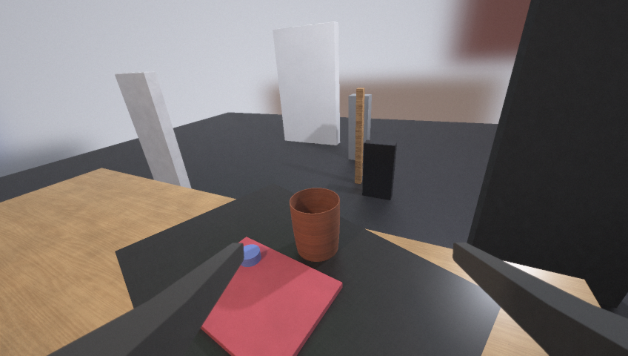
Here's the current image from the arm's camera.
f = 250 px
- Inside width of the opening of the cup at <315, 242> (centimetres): 7.4
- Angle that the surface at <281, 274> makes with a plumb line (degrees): 90
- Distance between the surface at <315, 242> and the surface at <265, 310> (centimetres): 11.1
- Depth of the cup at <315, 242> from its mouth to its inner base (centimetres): 8.8
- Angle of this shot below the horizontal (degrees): 26
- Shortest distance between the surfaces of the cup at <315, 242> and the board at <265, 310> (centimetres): 1.5
